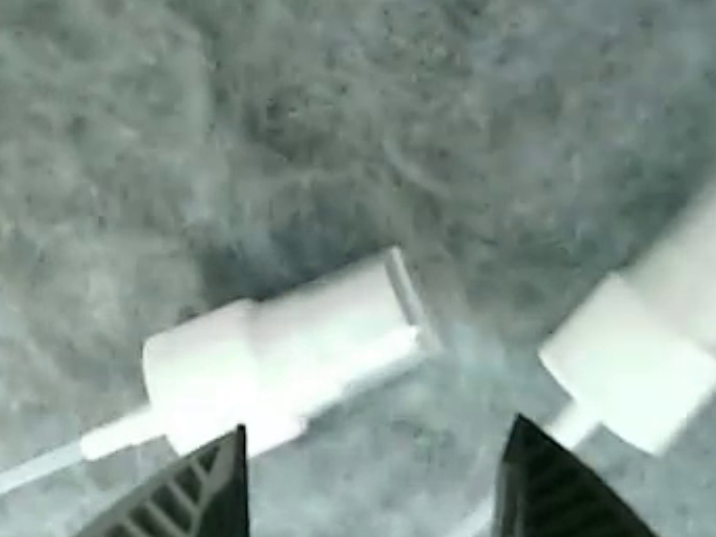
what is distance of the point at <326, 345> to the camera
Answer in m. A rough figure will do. 0.14 m
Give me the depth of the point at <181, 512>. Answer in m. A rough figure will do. 0.11 m
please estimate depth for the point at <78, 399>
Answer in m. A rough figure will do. 0.16 m
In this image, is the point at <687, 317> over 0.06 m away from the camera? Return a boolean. true
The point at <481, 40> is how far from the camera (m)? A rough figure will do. 0.14 m
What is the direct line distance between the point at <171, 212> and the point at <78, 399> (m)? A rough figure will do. 0.04 m
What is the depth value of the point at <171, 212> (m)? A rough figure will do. 0.15 m
